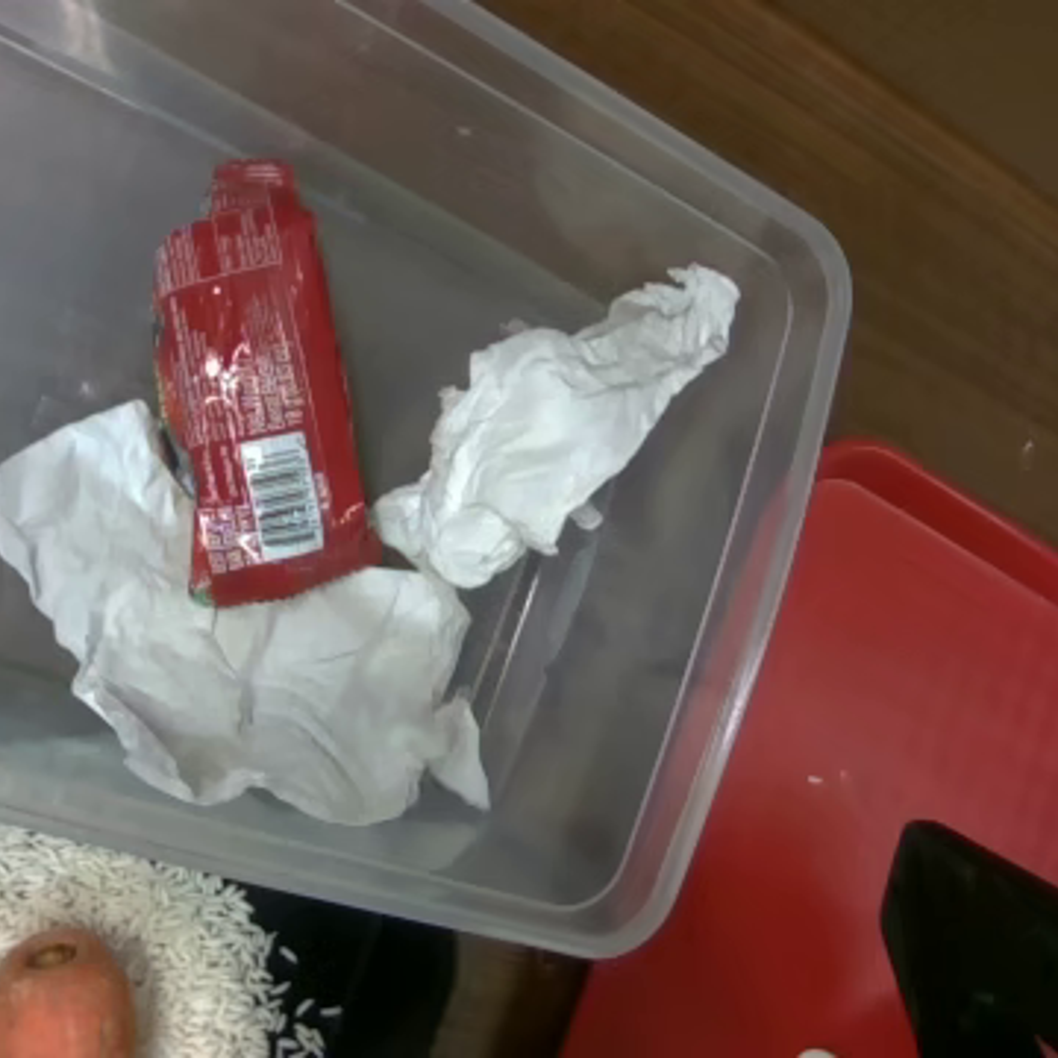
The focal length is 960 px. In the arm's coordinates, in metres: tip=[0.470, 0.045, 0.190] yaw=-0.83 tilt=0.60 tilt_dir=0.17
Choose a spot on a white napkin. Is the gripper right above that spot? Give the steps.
White napkin: pixel (274, 695)
Going straight down, the gripper lands at: (211, 682)
Offset right in the picture ~ 0.019 m
Offset up in the picture ~ -0.005 m
Picture right, in the arm's axes = (cos(yaw), sin(yaw)) = (cos(-0.83), sin(-0.83)) = (0.675, -0.738)
Picture up, in the arm's axes = (-sin(yaw), cos(yaw)) = (0.738, 0.675)
Move = offset right * picture right + offset up * picture up = 0.019 * (0.675, -0.738) + (-0.005) * (0.738, 0.675) = (0.009, -0.017) m
Goal = tip + move = (0.470, 0.045) + (0.009, -0.017) = (0.479, 0.028) m
Distance to move = sqrt(0.009**2 + (-0.017)**2) = 0.019 m
Lined up (within 0.02 m)? 0.019 < 0.02, so yes
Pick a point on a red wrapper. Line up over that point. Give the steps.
Red wrapper: pixel (248, 368)
Going straight down, the gripper lands at: (211, 682)
Offset right in the picture ~ 0.008 m
Offset up in the picture ~ 0.082 m
Picture right, in the arm's axes = (cos(yaw), sin(yaw)) = (cos(-0.83), sin(-0.83)) = (0.675, -0.738)
Picture up, in the arm's axes = (-sin(yaw), cos(yaw)) = (0.738, 0.675)
Move = offset right * picture right + offset up * picture up = 0.008 * (0.675, -0.738) + 0.082 * (0.738, 0.675) = (0.066, 0.049) m
Goal = tip + move = (0.470, 0.045) + (0.066, 0.049) = (0.536, 0.094) m
Distance to move = sqrt(0.066**2 + 0.049**2) = 0.082 m
Lined up to begin with (within 0.02 m)? 0.082 >= 0.02, so no
